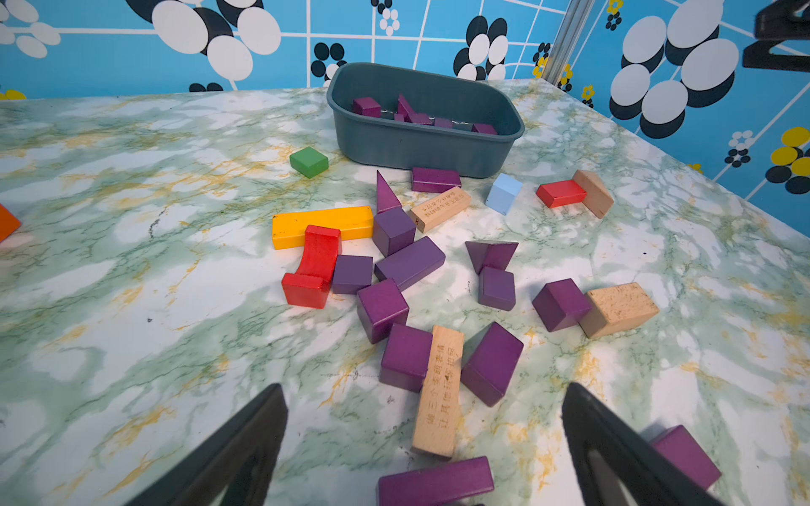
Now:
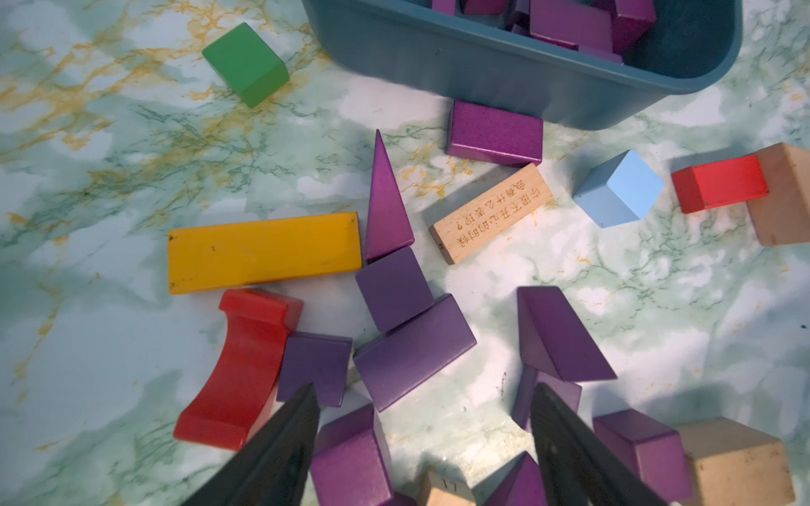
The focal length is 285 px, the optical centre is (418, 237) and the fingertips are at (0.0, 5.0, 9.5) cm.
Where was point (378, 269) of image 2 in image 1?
[386, 214]
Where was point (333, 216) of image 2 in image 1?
[358, 207]
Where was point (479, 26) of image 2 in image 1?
[416, 124]
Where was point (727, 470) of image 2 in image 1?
[608, 295]
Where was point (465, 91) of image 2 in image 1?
[416, 163]
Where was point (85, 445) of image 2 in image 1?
[206, 327]
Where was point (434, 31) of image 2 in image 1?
[398, 127]
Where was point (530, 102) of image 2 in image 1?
[449, 163]
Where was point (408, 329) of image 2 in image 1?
[405, 250]
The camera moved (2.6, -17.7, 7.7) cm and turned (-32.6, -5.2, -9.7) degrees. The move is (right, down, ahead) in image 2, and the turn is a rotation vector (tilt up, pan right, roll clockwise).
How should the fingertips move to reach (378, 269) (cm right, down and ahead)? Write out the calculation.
Same point in image 1: (386, 214)
Lens distortion: small
With the camera's turn undone = (386, 214) rotated by (32.6, 5.2, 9.7) degrees = (430, 18)
Parallax in y = 18 - 269 = -251 px
Pixels from centre = 18 - 237 = -219 px
Depth = (focal length * move down - pixels from centre * move ahead) / parallax = (285 * (-17.7) - (-219) * 7.7) / (-251) = (-5044.5 - (-1686.3)) / (-251) = -3358.2 / (-251) = 13.4 cm
Right of the camera = (x - centre x) * depth / focal length = (378 - 418) * 13.4 / 285 = -1.9 cm
Down from the camera = (y - centre y) * depth / focal length = (269 - 237) * 13.4 / 285 = 1.5 cm
From the fingertips = (right, down, depth) - fingertips = (-1.9, 1.5, 13.4) - (0.0, 5.0, 9.5) = (-1.9, -3.5, 3.9) cm
Between the fingers? no
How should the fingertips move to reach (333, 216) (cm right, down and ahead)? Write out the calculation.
Same point in image 1: (358, 207)
Lens distortion: small
With the camera's turn undone = (358, 207) rotated by (32.6, 5.2, 9.7) degrees = (396, 1)
Parallax in y = 1 - 216 = -215 px
Pixels from centre = 1 - 237 = -236 px
Depth = (focal length * move down - pixels from centre * move ahead) / parallax = (285 * (-17.7) - (-236) * 7.7) / (-215) = (-5044.5 - (-1817.2)) / (-215) = -3227.3 / (-215) = 15.0 cm
Right of the camera = (x - centre x) * depth / focal length = (333 - 418) * 15.0 / 285 = -4.5 cm
Down from the camera = (y - centre y) * depth / focal length = (216 - 237) * 15.0 / 285 = -1.1 cm
From the fingertips = (right, down, depth) - fingertips = (-4.5, -1.1, 15.0) - (0.0, 5.0, 9.5) = (-4.5, -6.1, 5.5) cm
Between the fingers? no
